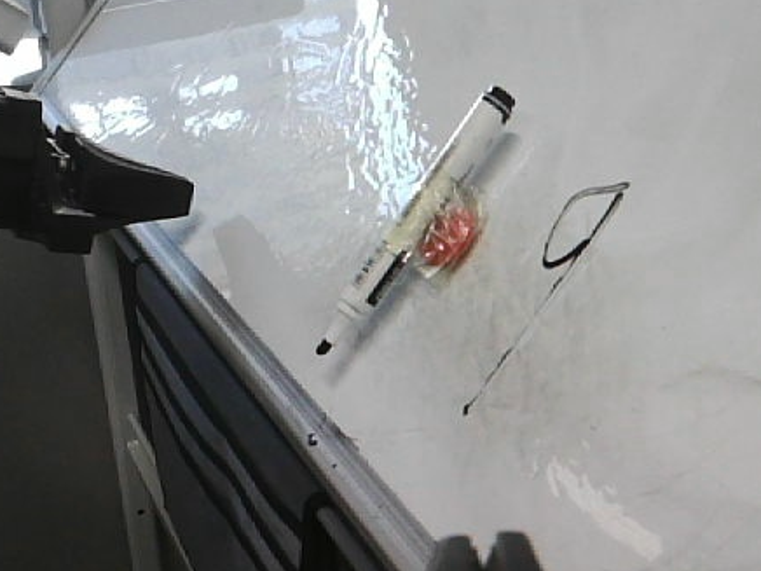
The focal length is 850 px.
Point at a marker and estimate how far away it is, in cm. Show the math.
Location: (472, 138)
Endpoints: (325, 353), (505, 93)
Size in pixels = √((505 − 325)² + (353 − 93)²) = 316 px
True size ≈ 13.9 cm
Distance = focal length × true size / size in pixels = 850 × 13.9 / 316 = 37.4 cm
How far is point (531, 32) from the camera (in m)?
0.404
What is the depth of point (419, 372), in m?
0.356
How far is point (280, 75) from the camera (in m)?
0.549
